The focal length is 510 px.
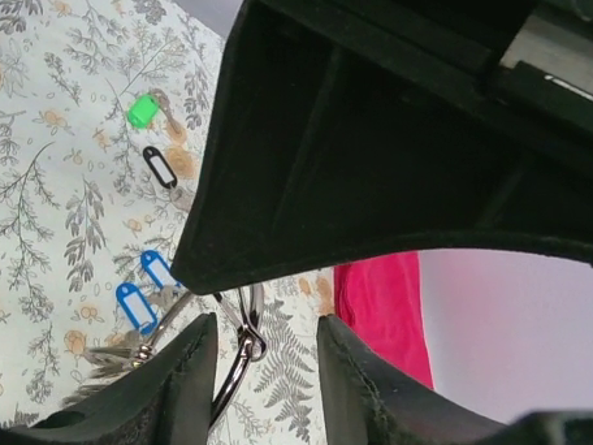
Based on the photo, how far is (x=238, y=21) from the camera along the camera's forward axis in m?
0.10

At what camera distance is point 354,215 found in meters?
0.11

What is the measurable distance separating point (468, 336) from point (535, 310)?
0.10 metres

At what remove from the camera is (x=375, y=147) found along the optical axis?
4.24 inches

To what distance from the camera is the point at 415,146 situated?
0.340ft

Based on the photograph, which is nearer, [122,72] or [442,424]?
[442,424]

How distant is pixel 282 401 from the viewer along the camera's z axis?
51.0 cm

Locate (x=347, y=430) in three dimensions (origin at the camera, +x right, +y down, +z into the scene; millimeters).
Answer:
(9, 37, 88)

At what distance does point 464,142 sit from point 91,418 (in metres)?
0.08

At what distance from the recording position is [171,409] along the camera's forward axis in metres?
0.08

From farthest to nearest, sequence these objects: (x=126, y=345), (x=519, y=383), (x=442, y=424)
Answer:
(x=519, y=383) → (x=126, y=345) → (x=442, y=424)

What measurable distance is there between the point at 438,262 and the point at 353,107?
31.10 inches

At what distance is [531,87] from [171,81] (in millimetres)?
555

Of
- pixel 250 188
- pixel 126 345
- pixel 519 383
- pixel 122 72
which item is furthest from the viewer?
pixel 519 383

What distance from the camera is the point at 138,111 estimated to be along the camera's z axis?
1.708 feet

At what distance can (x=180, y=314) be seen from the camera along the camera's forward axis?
1.498 feet

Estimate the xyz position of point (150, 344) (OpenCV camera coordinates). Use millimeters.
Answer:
(-122, 101, 413)

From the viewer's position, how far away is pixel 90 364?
14.63 inches

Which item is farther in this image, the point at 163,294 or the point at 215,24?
the point at 215,24

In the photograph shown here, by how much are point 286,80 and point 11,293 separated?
32.0cm

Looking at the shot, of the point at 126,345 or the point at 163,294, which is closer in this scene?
the point at 126,345

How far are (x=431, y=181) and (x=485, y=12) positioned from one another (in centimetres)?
3.2

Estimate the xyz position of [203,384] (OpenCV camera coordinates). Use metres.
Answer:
(-0.020, 0.036, 0.109)
